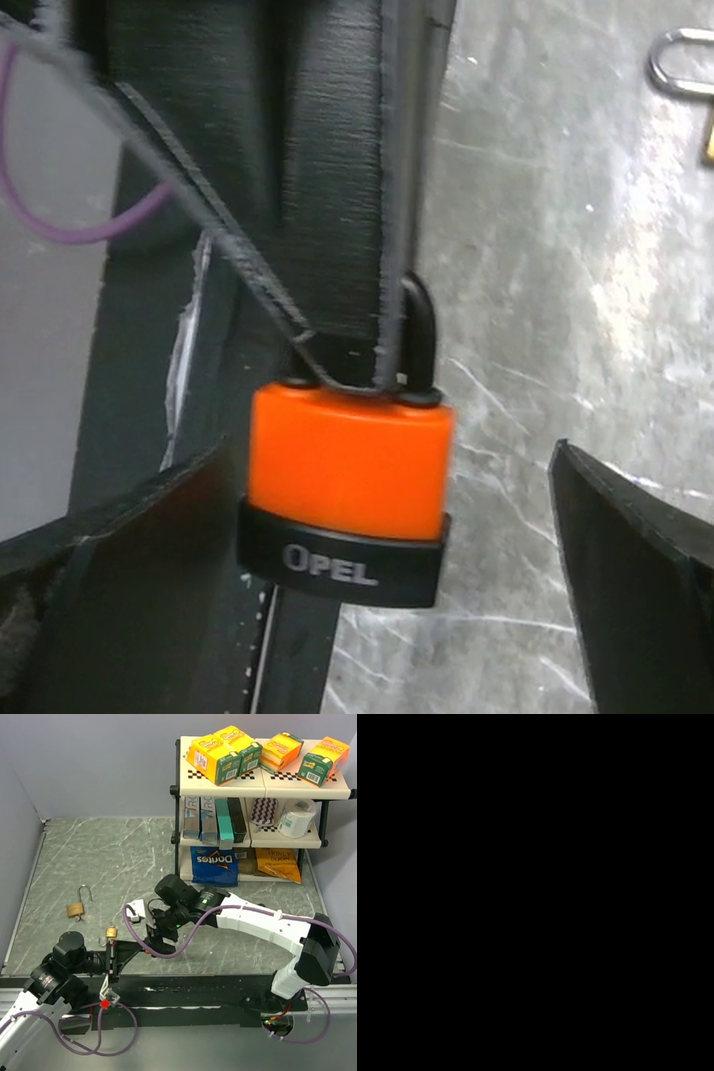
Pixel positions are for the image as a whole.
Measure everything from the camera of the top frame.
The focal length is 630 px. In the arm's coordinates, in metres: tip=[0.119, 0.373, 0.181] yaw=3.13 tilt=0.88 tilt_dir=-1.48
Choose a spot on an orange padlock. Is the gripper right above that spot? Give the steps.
Orange padlock: pixel (351, 483)
Going straight down, the gripper lands at: (392, 458)
Offset right in the picture ≈ -0.003 m
Offset up in the picture ≈ -0.001 m
Picture right, in the arm's axes = (cos(yaw), sin(yaw)) = (cos(3.13), sin(3.13)) = (-1.000, 0.012)
Picture up, in the arm's axes = (-sin(yaw), cos(yaw)) = (-0.012, -1.000)
Move = offset right · picture right + offset up · picture up = -0.003 · (-1.000, 0.012) + (-0.001) · (-0.012, -1.000) = (0.003, 0.001) m
Target = tip + move = (0.119, 0.373) + (0.003, 0.001) = (0.122, 0.374) m
Length of the move = √(0.003² + 0.001²) = 0.003 m
Lined up (within 0.02 m)? 0.003 < 0.02, so yes
